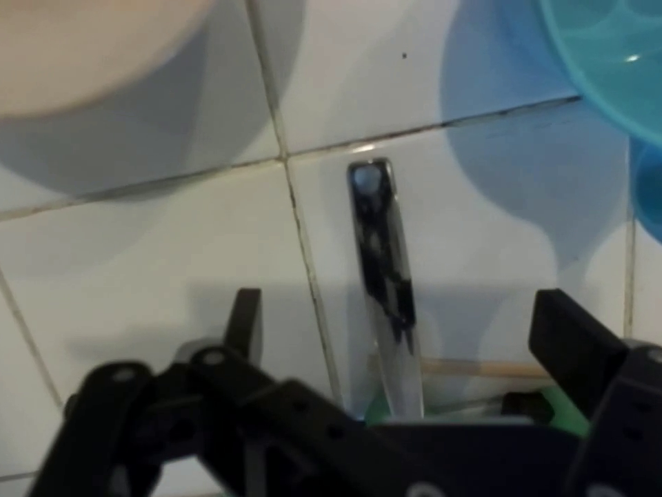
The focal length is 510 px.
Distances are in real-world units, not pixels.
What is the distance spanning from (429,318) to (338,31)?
0.342 ft

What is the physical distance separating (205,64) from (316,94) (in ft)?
0.117

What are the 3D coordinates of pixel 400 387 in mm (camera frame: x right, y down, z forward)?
(24, 49, 181)

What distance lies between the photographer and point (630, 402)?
0.312ft

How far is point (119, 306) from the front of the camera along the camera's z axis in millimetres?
184

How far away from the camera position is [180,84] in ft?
0.515

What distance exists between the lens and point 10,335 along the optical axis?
187 mm

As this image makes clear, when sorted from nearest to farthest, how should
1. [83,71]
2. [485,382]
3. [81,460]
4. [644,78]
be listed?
1. [81,460]
2. [83,71]
3. [644,78]
4. [485,382]

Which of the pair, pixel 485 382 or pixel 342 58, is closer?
pixel 342 58

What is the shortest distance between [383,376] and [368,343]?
0.049ft

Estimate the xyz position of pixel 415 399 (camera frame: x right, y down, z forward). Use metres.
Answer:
(0.030, 0.054, 0.182)

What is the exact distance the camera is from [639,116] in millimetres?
110

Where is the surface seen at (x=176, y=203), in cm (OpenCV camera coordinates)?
(-5.3, -1.5, 17.1)

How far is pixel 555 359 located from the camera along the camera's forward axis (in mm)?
150

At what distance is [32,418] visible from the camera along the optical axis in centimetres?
20.1

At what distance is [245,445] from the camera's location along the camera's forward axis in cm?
9.6

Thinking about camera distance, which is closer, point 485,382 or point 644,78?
point 644,78

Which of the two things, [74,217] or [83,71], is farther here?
[74,217]

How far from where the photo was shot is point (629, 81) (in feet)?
0.477

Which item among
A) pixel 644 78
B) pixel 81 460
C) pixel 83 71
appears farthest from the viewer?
pixel 644 78

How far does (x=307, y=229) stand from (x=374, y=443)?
103 millimetres

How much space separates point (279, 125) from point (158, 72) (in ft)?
0.135

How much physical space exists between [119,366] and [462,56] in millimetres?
130
